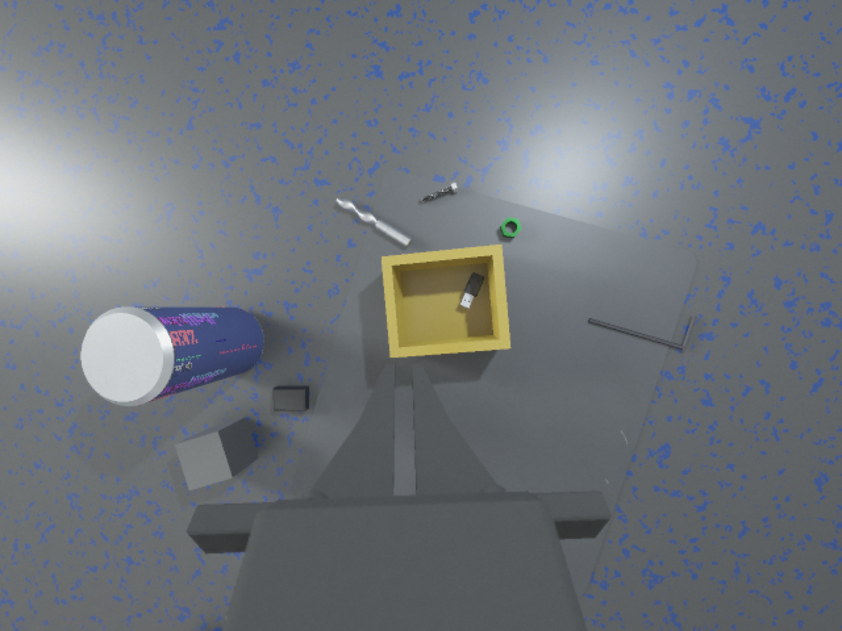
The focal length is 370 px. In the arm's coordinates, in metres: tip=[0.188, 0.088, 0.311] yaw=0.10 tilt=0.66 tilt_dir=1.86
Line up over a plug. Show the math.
Plug: pixel (471, 288)
Going straight down, the gripper lands at: (436, 328)
Gap right in the picture ≈ 0.031 m
Gap up in the picture ≈ 0.036 m
Picture right, in the arm's axes = (cos(yaw), sin(yaw)) = (cos(0.10), sin(0.10)) = (0.995, 0.100)
Picture up, in the arm's axes = (-sin(yaw), cos(yaw)) = (-0.100, 0.995)
Move = gap right × picture right + gap up × picture up = 0.031 × (0.995, 0.100) + 0.036 × (-0.100, 0.995) = (0.027, 0.039) m
Target = tip + move = (0.188, 0.088) + (0.027, 0.039) = (0.215, 0.127) m
Length of the move = √(0.027² + 0.039²) = 0.047 m
Lined up before the move (within 0.02 m)? 0.047 ≥ 0.02, so no
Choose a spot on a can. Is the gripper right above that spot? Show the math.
Can: pixel (167, 350)
Going straight down, the gripper lands at: (436, 328)
Gap right in the picture ≈ -0.169 m
Gap up in the picture ≈ -0.007 m
Picture right, in the arm's axes = (cos(yaw), sin(yaw)) = (cos(0.10), sin(0.10)) = (0.995, 0.100)
Picture up, in the arm's axes = (-sin(yaw), cos(yaw)) = (-0.100, 0.995)
Move = gap right × picture right + gap up × picture up = -0.169 × (0.995, 0.100) + (-0.007) × (-0.100, 0.995) = (-0.167, -0.024) m
Target = tip + move = (0.188, 0.088) + (-0.167, -0.024) = (0.021, 0.064) m
Length of the move = √((-0.167)² + (-0.024)²) = 0.169 m
Lined up (within 0.02 m)? 0.169 ≥ 0.02, so no
